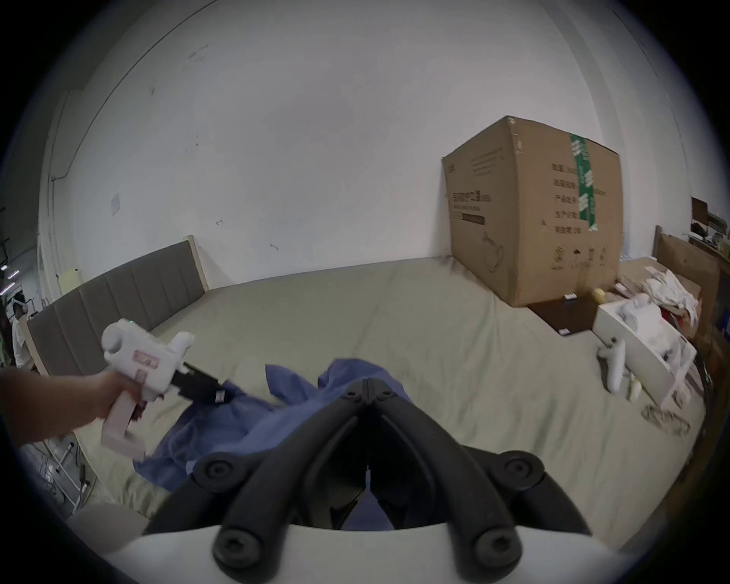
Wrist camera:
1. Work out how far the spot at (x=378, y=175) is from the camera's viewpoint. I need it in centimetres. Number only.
93.0
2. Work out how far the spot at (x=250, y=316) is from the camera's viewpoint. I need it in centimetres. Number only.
67.7
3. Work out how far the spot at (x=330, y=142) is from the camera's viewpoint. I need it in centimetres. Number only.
87.1
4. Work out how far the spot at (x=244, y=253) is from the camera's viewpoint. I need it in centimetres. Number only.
110.7
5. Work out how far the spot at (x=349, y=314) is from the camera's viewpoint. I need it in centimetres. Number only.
59.1
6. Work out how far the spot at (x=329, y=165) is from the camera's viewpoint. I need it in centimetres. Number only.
91.9
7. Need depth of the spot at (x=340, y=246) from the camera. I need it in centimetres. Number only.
107.2
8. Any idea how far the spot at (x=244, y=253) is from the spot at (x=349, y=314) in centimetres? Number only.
87.5
